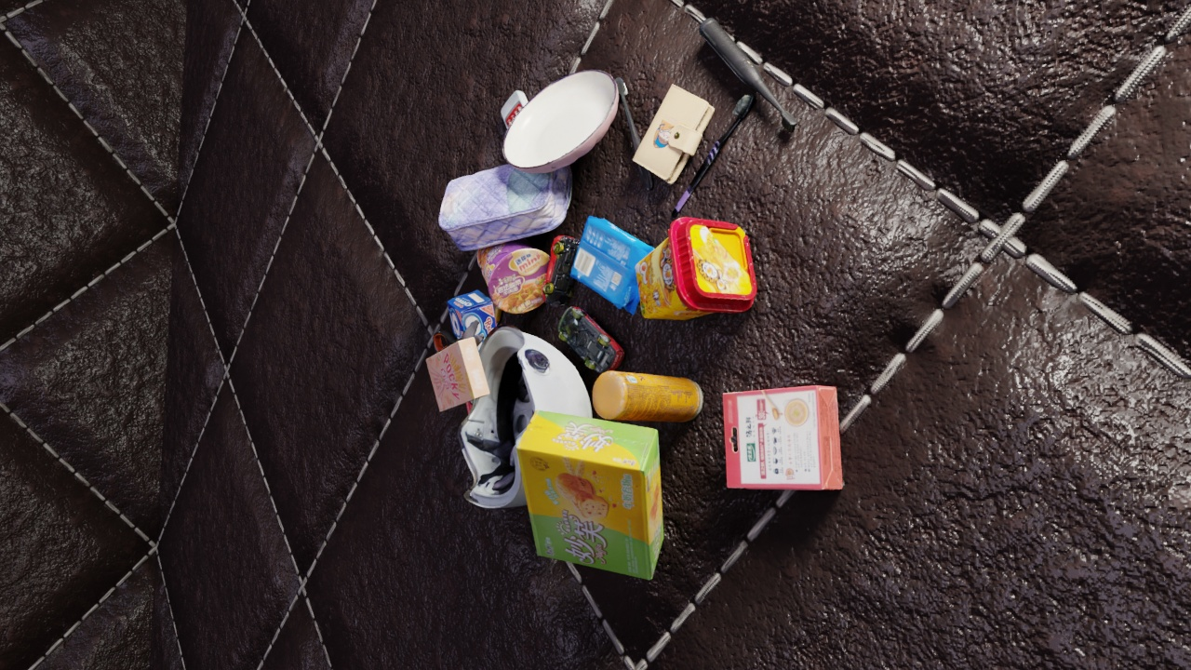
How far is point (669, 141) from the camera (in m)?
1.128
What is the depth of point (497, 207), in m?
1.252
